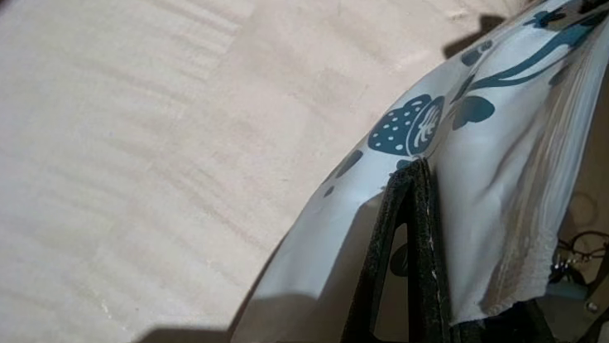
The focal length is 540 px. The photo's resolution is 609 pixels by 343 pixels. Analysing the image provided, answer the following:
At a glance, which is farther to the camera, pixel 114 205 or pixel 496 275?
pixel 114 205

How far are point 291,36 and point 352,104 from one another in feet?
0.139

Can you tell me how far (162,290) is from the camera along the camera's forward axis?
211mm

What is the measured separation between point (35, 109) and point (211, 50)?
0.072m

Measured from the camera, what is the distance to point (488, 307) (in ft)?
0.251

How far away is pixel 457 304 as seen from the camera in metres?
0.080

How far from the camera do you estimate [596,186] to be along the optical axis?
1.133m

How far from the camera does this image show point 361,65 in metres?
0.260

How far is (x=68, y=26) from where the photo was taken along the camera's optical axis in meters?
0.237

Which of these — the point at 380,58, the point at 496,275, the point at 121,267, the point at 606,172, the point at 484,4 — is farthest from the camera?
the point at 606,172

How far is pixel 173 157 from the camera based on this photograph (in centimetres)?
22.8

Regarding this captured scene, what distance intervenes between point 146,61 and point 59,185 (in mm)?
61

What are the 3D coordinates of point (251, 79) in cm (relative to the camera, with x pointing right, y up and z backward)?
(-2.2, 4.0, -24.6)

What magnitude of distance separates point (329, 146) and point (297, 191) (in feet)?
0.087

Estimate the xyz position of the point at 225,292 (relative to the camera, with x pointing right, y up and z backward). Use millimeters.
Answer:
(-30, -47, -215)

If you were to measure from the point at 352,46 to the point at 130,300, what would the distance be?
14.9 cm

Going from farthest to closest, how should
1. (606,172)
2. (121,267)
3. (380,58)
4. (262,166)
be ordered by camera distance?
(606,172), (380,58), (262,166), (121,267)

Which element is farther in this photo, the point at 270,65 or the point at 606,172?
the point at 606,172

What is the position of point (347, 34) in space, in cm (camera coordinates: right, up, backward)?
(2.2, 6.6, -26.4)

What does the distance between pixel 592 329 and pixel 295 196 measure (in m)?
0.390

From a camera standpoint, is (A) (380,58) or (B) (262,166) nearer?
(B) (262,166)

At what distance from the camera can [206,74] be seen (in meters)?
0.243

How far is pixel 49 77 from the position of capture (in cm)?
22.8
